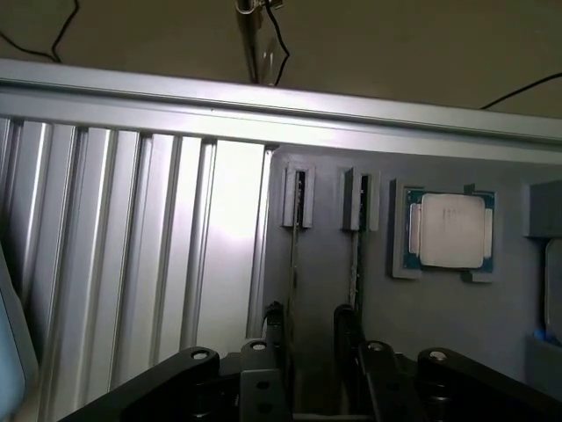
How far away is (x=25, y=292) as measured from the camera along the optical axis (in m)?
0.205

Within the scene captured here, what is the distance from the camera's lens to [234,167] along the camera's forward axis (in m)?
0.215

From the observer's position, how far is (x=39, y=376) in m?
0.188

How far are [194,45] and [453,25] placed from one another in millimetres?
845

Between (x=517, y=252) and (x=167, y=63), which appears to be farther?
(x=167, y=63)

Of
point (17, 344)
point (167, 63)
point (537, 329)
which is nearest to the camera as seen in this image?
point (17, 344)

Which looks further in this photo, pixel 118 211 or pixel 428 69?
pixel 428 69

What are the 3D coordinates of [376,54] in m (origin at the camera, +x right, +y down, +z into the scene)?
(0.307, -0.515, 1.100)

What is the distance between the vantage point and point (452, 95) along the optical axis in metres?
1.107

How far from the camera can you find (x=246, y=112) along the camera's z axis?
226 mm

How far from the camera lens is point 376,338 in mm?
204

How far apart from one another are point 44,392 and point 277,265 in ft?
0.521

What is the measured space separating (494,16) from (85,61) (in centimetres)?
132.8

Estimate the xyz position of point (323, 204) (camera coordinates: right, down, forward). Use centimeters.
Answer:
(2.6, -0.6, 20.8)

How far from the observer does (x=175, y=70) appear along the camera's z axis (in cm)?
106.3

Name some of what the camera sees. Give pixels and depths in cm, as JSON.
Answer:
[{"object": "square silvery processor", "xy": [448, 230], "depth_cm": 19.6}]

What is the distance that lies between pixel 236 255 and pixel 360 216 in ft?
0.257

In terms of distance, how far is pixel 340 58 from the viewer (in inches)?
43.00
